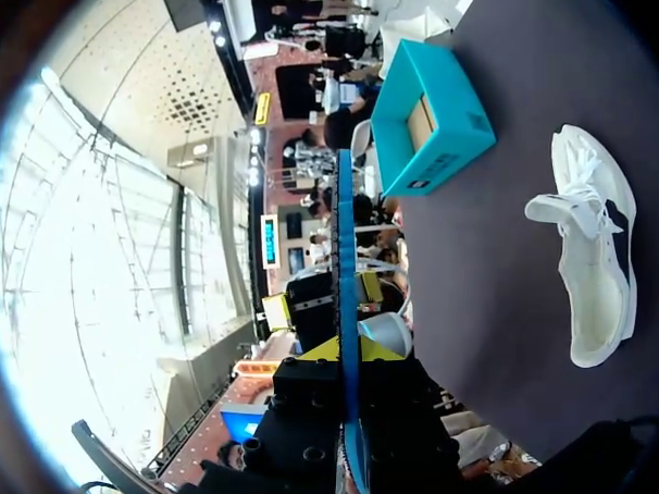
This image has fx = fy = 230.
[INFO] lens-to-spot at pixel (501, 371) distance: 0.33 meters
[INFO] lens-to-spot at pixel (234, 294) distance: 6.46 meters
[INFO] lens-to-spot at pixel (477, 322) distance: 0.44 meters
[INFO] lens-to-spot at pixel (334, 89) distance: 2.54 meters
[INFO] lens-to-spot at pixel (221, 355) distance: 5.31 meters
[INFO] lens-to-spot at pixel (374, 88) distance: 2.15 meters
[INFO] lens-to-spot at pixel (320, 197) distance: 3.25 meters
